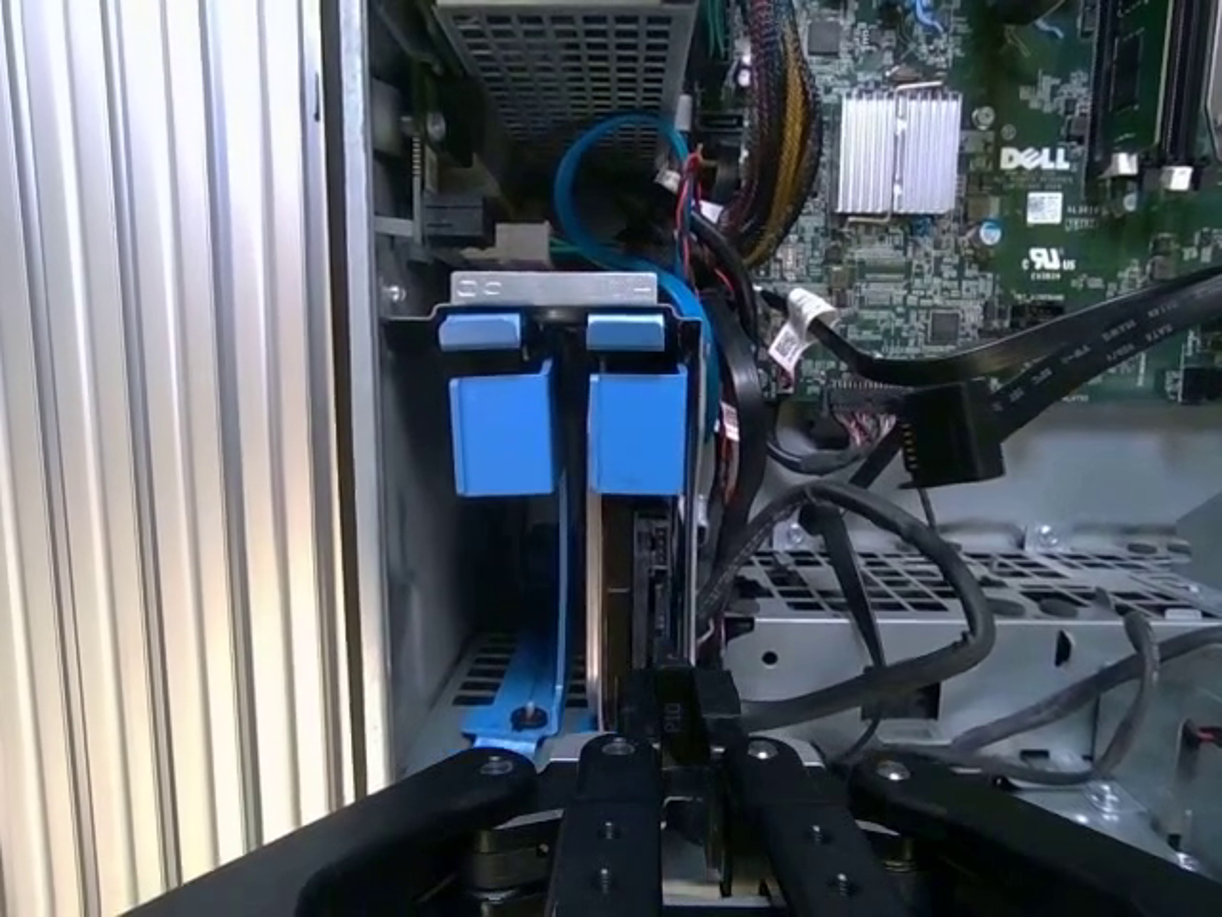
the grey metal drive cage distance from lens ... 16.0cm
the disk distance from lens ... 17.3cm
the loose black connector distance from lens ... 10.4cm
the loose black connector width (real) ... 1.3cm
